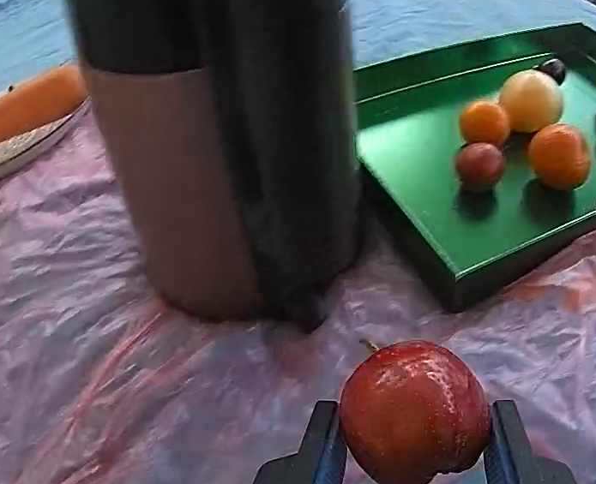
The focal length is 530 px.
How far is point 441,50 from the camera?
1.386ft

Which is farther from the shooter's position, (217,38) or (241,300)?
(241,300)

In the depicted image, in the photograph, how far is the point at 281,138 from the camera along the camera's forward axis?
0.702 ft

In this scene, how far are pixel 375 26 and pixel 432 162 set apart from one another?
232 millimetres

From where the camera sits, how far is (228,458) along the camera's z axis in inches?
9.00

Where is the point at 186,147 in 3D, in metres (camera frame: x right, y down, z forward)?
(-0.048, -0.040, 0.220)

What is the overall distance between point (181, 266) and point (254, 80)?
123mm

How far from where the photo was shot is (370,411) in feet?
0.33

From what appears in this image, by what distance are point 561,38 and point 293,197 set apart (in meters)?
0.38

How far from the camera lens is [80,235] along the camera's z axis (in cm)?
34.8

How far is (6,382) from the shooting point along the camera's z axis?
279mm

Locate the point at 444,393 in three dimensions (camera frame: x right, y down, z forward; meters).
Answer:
(0.029, 0.031, 0.100)

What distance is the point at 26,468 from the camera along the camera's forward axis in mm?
242

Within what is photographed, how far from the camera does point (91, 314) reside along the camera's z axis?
305 mm

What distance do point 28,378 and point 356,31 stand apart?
1.430ft

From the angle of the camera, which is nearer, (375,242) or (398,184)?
(375,242)

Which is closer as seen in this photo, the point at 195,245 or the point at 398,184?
the point at 195,245
